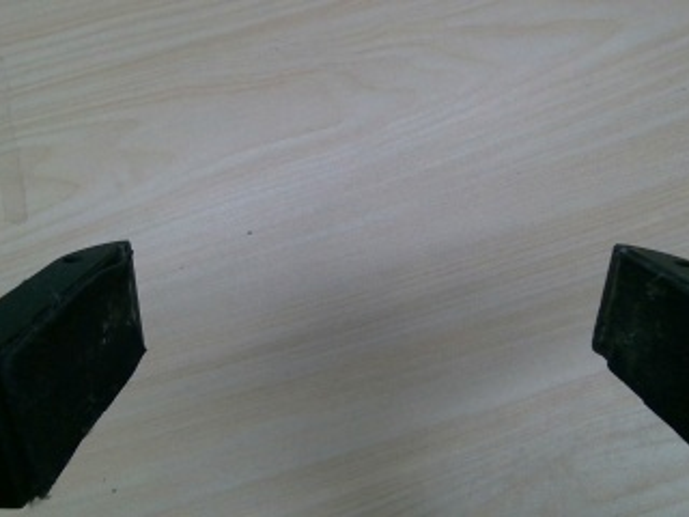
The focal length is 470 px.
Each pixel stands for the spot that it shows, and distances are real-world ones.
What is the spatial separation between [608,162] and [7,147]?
9.83 inches

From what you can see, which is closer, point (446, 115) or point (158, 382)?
point (158, 382)

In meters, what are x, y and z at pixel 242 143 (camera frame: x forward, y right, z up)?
(0.193, -0.043, 0.048)

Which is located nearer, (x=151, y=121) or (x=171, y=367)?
(x=171, y=367)

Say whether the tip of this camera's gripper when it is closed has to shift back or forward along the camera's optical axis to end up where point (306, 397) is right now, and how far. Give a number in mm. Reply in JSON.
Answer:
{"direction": "forward", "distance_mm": 53}

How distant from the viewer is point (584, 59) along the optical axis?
200 mm

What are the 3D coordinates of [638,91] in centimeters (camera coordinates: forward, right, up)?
(19.6, 12.2, 7.0)

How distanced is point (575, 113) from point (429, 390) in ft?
0.421

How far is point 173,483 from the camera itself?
16.0 centimetres

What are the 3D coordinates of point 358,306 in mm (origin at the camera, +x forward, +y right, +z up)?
(175, 5, -18)

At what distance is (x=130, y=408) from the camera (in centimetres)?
16.7

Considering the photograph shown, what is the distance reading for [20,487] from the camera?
64mm

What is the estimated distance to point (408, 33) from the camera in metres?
0.206

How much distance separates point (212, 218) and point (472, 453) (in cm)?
12.9

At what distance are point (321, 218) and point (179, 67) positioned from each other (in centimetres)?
9.6

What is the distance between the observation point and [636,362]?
0.087 m

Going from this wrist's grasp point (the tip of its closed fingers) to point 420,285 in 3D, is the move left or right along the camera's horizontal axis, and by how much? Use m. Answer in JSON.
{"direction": "right", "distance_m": 0.021}

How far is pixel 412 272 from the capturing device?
17.8 cm

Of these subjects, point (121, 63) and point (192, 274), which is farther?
point (121, 63)

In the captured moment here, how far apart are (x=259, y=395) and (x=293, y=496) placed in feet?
0.117

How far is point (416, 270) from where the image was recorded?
0.178 meters

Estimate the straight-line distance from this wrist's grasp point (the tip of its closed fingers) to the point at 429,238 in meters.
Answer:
0.073

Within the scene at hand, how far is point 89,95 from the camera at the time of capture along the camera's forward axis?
0.661ft

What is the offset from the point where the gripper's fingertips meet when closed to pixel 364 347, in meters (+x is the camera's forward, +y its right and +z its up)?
(0.057, 0.000, -0.025)

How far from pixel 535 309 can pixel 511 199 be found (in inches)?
1.72
